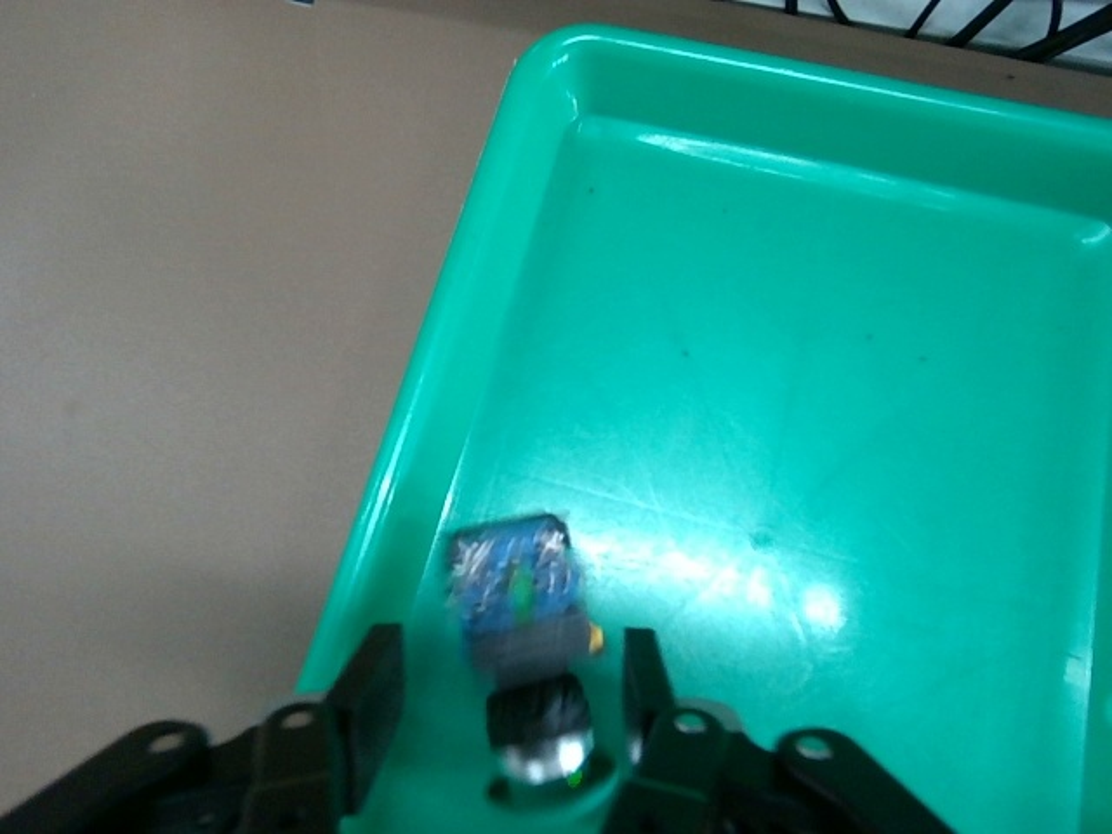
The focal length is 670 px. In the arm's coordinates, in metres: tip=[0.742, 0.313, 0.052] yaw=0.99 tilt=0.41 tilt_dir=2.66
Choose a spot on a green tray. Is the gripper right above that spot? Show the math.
Green tray: at (419, 436)
Spot straight below the gripper: (522, 661)
Gap right in the picture ≈ -0.035 m
Gap up in the picture ≈ 0.068 m
Picture right, in the arm's axes = (cos(yaw), sin(yaw)) = (cos(0.99), sin(0.99)) = (0.549, 0.836)
Picture up, in the arm's axes = (-sin(yaw), cos(yaw)) = (-0.836, 0.549)
Move = gap right × picture right + gap up × picture up = -0.035 × (0.549, 0.836) + 0.068 × (-0.836, 0.549) = (-0.076, 0.008) m
Target = tip + move = (0.742, 0.313) + (-0.076, 0.008) = (0.666, 0.321) m
Distance to move = √((-0.076)² + 0.008²) = 0.076 m
Lined up (within 0.02 m)? 0.076 ≥ 0.02, so no
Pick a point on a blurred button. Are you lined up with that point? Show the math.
Blurred button: at (509, 584)
Spot straight below the gripper: (522, 661)
Gap right in the picture ≈ -0.004 m
Gap up in the picture ≈ 0.020 m
Picture right, in the arm's axes = (cos(yaw), sin(yaw)) = (cos(0.99), sin(0.99)) = (0.549, 0.836)
Picture up, in the arm's axes = (-sin(yaw), cos(yaw)) = (-0.836, 0.549)
Move = gap right × picture right + gap up × picture up = -0.004 × (0.549, 0.836) + 0.020 × (-0.836, 0.549) = (-0.019, 0.008) m
Target = tip + move = (0.742, 0.313) + (-0.019, 0.008) = (0.723, 0.321) m
Distance to move = √((-0.019)² + 0.008²) = 0.021 m
Lined up (within 0.02 m)? 0.021 ≥ 0.02, so no
